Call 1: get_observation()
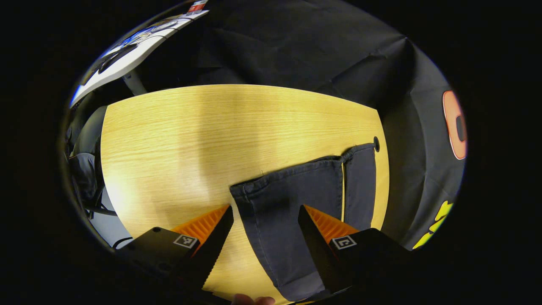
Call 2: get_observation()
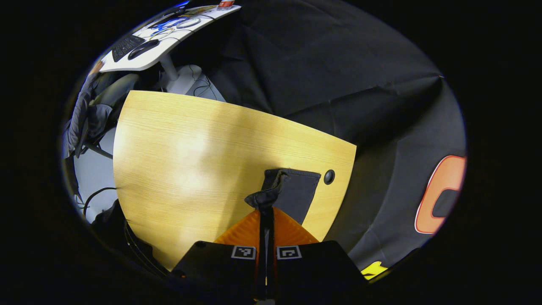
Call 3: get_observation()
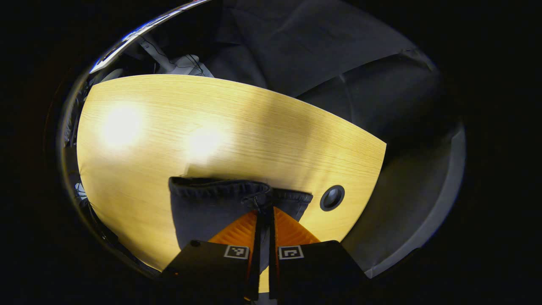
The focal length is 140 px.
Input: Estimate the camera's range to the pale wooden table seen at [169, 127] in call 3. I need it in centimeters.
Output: 12.7 cm
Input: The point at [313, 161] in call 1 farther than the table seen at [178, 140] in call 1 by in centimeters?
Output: 7.6 cm
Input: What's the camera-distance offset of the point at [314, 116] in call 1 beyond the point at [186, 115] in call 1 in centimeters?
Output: 8.2 cm
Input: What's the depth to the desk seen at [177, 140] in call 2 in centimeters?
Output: 23.2 cm
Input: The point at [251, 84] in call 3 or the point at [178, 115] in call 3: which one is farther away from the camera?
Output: the point at [251, 84] in call 3
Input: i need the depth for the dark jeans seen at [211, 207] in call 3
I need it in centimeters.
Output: 13.6 cm
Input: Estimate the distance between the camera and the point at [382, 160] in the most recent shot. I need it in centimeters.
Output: 21.6 cm
